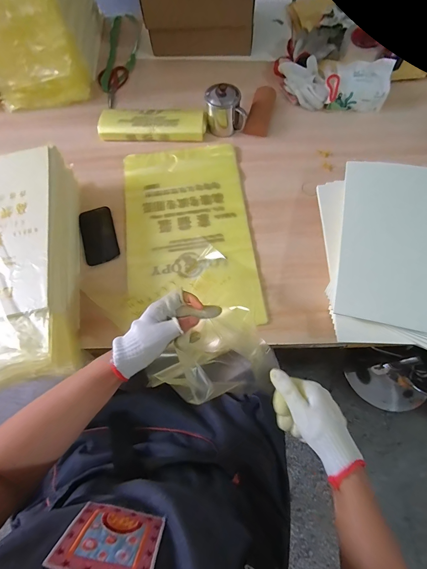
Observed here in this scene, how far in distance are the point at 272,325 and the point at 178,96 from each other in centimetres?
80.5

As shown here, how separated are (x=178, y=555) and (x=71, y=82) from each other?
106.1cm

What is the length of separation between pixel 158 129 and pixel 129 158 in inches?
4.86

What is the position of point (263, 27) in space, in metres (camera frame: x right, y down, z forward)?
(0.182, -0.930, 1.017)

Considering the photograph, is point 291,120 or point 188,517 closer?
point 188,517

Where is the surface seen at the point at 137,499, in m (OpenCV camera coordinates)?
(-0.087, 0.248, 0.324)

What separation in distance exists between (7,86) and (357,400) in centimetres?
187.3

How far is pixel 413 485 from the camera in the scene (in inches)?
55.09

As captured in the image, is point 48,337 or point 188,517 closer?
point 188,517

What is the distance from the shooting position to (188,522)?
275 millimetres

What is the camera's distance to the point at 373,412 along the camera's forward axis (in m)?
1.451

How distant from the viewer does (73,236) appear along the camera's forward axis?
633 mm

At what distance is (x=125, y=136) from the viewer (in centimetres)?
80.5

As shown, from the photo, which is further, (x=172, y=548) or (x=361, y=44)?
(x=361, y=44)

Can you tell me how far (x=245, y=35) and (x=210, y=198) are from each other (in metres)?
0.610

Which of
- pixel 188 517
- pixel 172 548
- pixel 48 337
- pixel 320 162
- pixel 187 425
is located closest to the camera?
pixel 172 548

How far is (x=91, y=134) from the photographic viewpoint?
819 millimetres

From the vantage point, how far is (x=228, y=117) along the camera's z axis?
2.535ft

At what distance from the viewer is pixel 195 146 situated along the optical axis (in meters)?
0.783

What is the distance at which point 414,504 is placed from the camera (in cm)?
137.6

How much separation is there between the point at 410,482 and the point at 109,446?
163.3 centimetres

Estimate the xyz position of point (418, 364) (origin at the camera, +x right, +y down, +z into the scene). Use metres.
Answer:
(0.968, 0.377, 1.330)

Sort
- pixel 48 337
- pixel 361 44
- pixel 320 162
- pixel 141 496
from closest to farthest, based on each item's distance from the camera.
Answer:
pixel 141 496 < pixel 48 337 < pixel 320 162 < pixel 361 44
